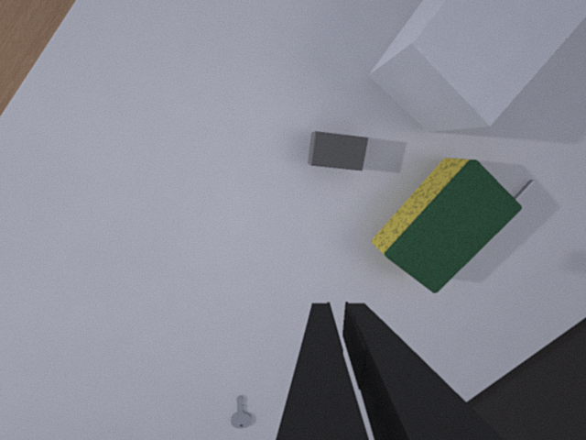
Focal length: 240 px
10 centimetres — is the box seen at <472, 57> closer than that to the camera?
No.
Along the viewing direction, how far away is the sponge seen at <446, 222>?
20.0 centimetres.
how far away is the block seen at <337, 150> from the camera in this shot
19.0 centimetres.
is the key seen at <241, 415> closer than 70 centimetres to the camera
Yes.
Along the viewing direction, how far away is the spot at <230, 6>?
17.6 centimetres.
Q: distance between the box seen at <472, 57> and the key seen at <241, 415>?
40.3 centimetres.
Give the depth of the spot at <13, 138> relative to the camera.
19.0 centimetres.
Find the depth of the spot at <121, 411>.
28.1 centimetres.
